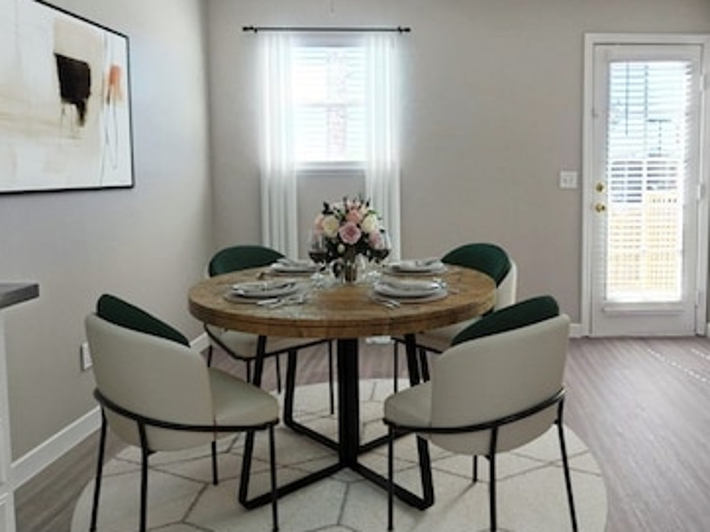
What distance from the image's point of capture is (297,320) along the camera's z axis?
1.73 metres

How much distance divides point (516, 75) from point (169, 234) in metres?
2.54

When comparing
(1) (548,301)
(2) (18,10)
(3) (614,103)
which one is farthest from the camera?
(3) (614,103)

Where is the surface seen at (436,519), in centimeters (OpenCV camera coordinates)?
(31, 88, 199)

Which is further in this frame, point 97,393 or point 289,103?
point 289,103

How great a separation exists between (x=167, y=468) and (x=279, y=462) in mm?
455

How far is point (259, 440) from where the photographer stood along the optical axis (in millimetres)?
2697

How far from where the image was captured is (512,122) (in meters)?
3.74

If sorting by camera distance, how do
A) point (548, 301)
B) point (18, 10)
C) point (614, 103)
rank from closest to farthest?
point (548, 301) < point (18, 10) < point (614, 103)

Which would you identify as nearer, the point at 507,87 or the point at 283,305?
the point at 283,305

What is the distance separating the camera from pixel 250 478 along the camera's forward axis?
236 centimetres

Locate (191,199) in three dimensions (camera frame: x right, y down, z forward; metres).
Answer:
(-1.04, -0.47, 3.89)

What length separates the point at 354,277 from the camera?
7.31 feet

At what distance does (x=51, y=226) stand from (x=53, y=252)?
0.11m

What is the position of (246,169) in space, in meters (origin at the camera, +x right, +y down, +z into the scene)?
(-0.74, -0.72, 4.14)

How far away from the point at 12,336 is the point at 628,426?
265cm

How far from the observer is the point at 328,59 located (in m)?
3.88

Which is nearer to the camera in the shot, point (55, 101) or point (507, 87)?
point (55, 101)

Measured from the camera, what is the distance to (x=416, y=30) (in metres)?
3.74

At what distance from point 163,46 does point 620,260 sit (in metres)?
3.36

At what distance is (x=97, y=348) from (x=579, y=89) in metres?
3.33

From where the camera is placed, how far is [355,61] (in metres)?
3.85

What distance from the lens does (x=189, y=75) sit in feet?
12.4
